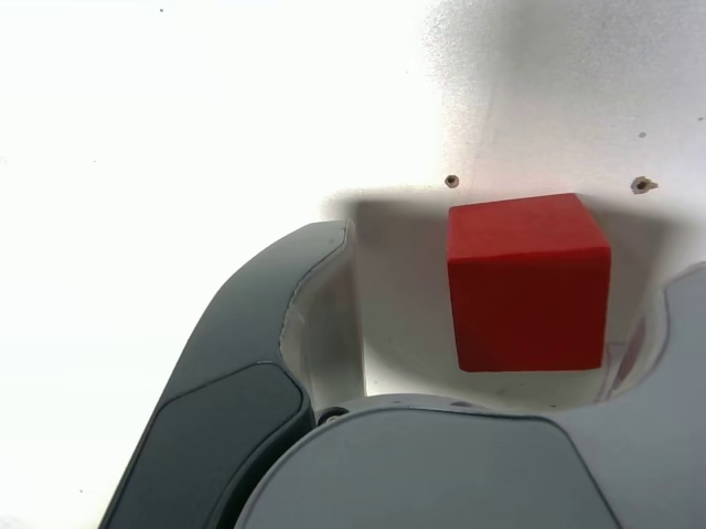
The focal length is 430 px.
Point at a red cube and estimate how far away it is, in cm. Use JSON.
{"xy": [527, 261], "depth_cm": 11.0}
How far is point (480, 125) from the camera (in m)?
0.133
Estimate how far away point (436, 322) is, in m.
0.172
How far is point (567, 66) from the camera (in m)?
0.120
